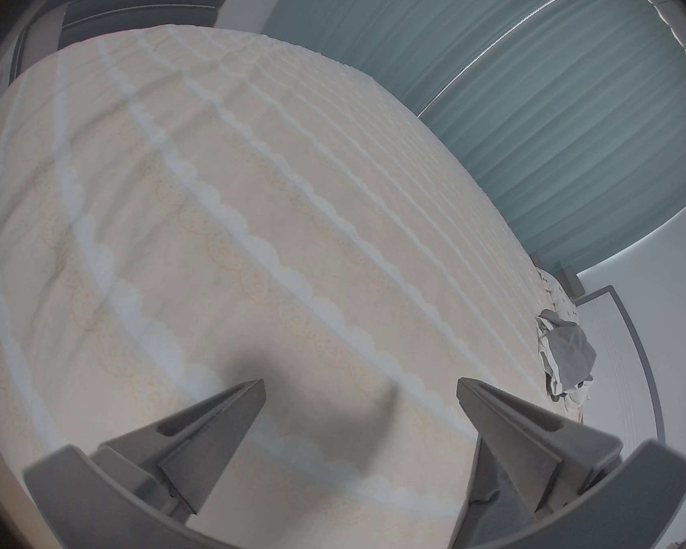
Input: I'd like to know which is nearer the camera: the point at <371, 254> or the point at <208, 311>. Answer in JSON.
Output: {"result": "point at <208, 311>"}
Input: What depth would a depth sensor at the camera report for the point at <451, 102>, in mm? Answer in JSON.
Output: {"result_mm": 990}
Input: Between the point at <284, 454> and the point at <341, 420>, what's the distance, in mm? Answer in JSON.
Output: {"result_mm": 36}
Input: What's nearer the camera in this picture, the point at <316, 382> or the point at <284, 454>? Answer in JSON.
Output: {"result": "point at <284, 454>"}
Input: I'd like the distance from the camera to the point at <210, 158>. Give it in mm. Answer in JSON.
Output: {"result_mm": 135}
Input: Distance between the point at <451, 102> and the point at <316, 382> please
Give it in mm. Answer in JSON.
Output: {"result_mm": 1604}
Input: How far away does the point at <341, 420> sit from the point where this was shot, in mm? Answer in JSON.
Output: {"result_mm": 103}
